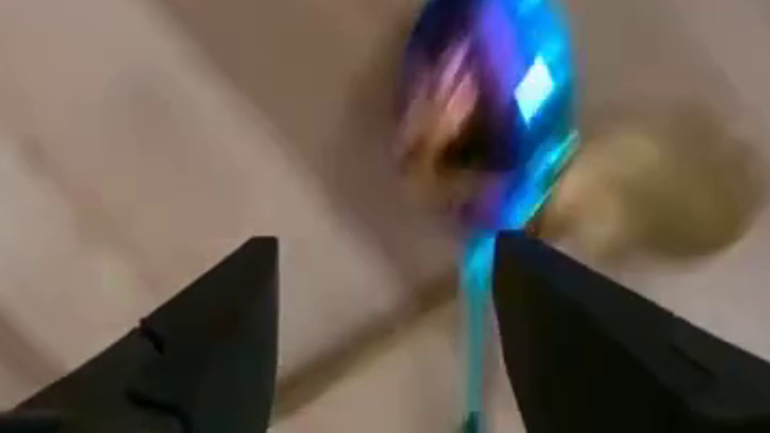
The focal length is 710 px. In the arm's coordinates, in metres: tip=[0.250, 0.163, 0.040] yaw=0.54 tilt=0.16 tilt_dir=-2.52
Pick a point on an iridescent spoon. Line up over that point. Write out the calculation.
Iridescent spoon: at (496, 79)
Where the gripper would land: (403, 165)
Offset right in the image ≈ 0.017 m
Offset up in the image ≈ 0.020 m
Image right, in the arm's axes = (cos(yaw), sin(yaw)) = (cos(0.54), sin(0.54)) = (0.858, 0.514)
Image up, in the arm's axes = (-sin(yaw), cos(yaw)) = (-0.514, 0.858)
Move = offset right * image right + offset up * image up = 0.017 * (0.858, 0.514) + 0.020 * (-0.514, 0.858) = (0.004, 0.026) m
Target = tip + move = (0.250, 0.163) + (0.004, 0.026) = (0.254, 0.189) m
Distance to move = sqrt(0.004^2 + 0.026^2) = 0.026 m
Lined up before moving (within 0.02 m)? 0.026 >= 0.02, so no
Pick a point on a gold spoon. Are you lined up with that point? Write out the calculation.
Gold spoon: at (673, 187)
Where the gripper would land: (403, 165)
Offset right in the image ≈ 0.059 m
Offset up in the image ≈ -0.007 m
Image right, in the arm's axes = (cos(yaw), sin(yaw)) = (cos(0.54), sin(0.54)) = (0.858, 0.514)
Image up, in the arm's axes = (-sin(yaw), cos(yaw)) = (-0.514, 0.858)
Move = offset right * image right + offset up * image up = 0.059 * (0.858, 0.514) + (-0.007) * (-0.514, 0.858) = (0.054, 0.024) m
Target = tip + move = (0.250, 0.163) + (0.054, 0.024) = (0.304, 0.187) m
Distance to move = sqrt(0.054^2 + 0.024^2) = 0.059 m
Lined up (within 0.02 m)? 0.059 >= 0.02, so no
